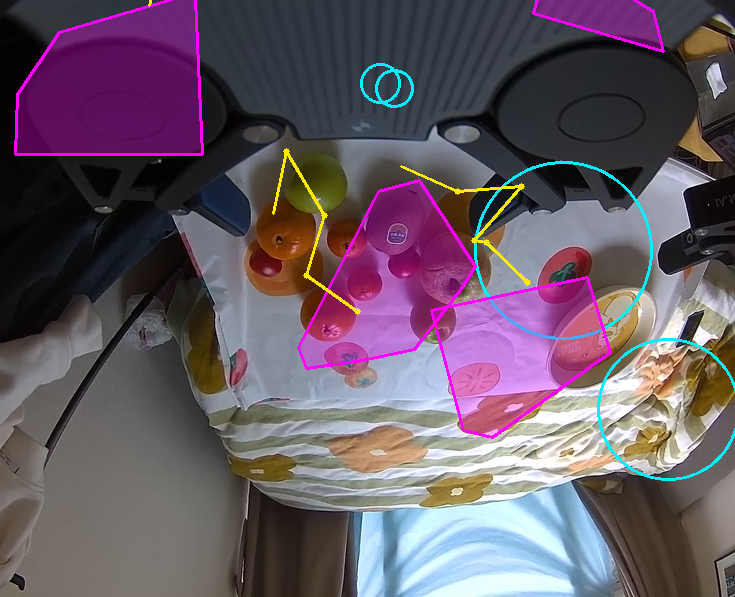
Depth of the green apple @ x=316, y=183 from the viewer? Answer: about 10.5 inches
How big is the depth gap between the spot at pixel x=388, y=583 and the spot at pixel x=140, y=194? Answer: about 45.7 inches
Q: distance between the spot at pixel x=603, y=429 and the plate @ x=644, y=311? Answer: about 33.2 inches
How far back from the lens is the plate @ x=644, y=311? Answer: about 15.1 inches
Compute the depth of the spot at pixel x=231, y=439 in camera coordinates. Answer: about 34.7 inches
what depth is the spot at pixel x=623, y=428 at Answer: about 37.7 inches
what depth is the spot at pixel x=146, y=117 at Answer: about 1.8 inches
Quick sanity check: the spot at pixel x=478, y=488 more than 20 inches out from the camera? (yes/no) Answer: yes
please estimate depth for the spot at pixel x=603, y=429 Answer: about 38.0 inches
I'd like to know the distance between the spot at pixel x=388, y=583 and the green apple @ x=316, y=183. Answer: about 66.4 inches
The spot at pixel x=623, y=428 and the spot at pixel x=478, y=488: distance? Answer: about 24.3 inches
